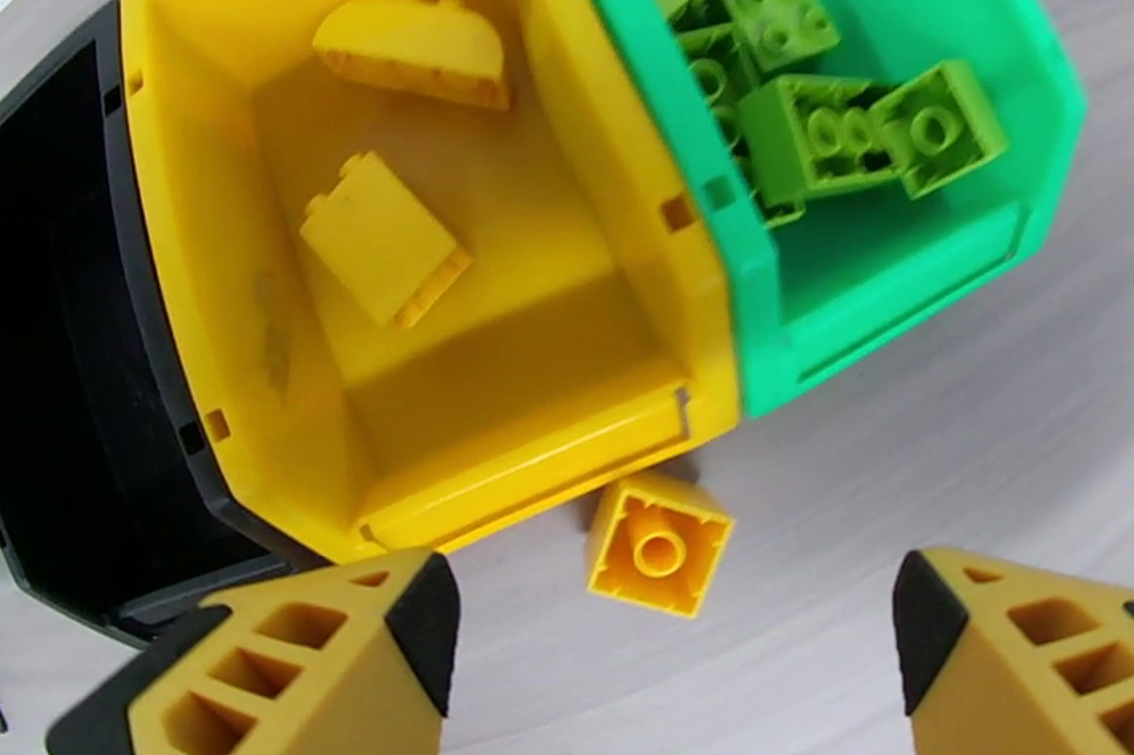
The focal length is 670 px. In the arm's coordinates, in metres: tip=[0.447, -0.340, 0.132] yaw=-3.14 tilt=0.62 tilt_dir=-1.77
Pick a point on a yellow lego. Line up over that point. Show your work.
Yellow lego: pixel (660, 543)
Where the gripper would land: (617, 502)
Offset right in the picture ~ 0.012 m
Offset up in the picture ~ -0.013 m
Picture right, in the arm's axes = (cos(yaw), sin(yaw)) = (cos(-3.14), sin(-3.14)) = (-1.000, -0.002)
Picture up, in the arm's axes = (-sin(yaw), cos(yaw)) = (0.002, -1.000)
Move = offset right * picture right + offset up * picture up = 0.012 * (-1.000, -0.002) + (-0.013) * (0.002, -1.000) = (-0.012, 0.013) m
Goal = tip + move = (0.447, -0.340) + (-0.012, 0.013) = (0.435, -0.327) m
Distance to move = sqrt((-0.012)**2 + 0.013**2) = 0.018 m
Already lined up (within 0.02 m)? 0.018 < 0.02, so yes
